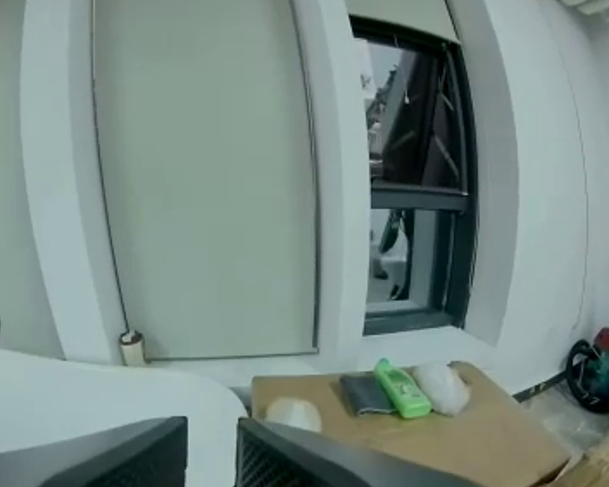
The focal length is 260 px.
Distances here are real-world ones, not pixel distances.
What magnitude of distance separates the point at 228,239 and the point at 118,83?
748 millimetres

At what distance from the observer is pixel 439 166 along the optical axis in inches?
56.65

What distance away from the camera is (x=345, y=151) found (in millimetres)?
826

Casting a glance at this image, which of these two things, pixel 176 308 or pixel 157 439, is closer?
pixel 157 439

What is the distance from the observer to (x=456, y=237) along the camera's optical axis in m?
1.43

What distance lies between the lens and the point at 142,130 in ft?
2.69

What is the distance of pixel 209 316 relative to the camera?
0.95 m

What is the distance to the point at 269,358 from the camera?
3.335ft

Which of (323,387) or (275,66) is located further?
(275,66)

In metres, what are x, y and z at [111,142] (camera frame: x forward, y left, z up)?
(0.789, 0.680, 0.418)

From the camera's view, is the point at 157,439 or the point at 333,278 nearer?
the point at 157,439

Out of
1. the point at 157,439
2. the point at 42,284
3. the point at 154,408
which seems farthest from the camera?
the point at 42,284

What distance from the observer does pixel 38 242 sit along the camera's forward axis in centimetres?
59.5

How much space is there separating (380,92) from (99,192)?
57.11 inches

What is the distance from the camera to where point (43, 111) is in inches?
22.27

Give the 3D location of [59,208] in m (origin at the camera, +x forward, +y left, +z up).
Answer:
(0.613, 0.770, 0.160)

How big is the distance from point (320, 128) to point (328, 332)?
2.386 feet

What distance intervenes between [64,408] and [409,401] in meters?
1.03

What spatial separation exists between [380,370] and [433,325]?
0.83m

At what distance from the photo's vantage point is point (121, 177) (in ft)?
2.66

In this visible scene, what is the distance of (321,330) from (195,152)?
2.723ft

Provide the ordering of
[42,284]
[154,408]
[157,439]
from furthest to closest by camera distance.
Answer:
[42,284] → [154,408] → [157,439]

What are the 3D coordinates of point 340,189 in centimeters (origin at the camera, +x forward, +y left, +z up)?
(84.9, -11.4, 16.8)
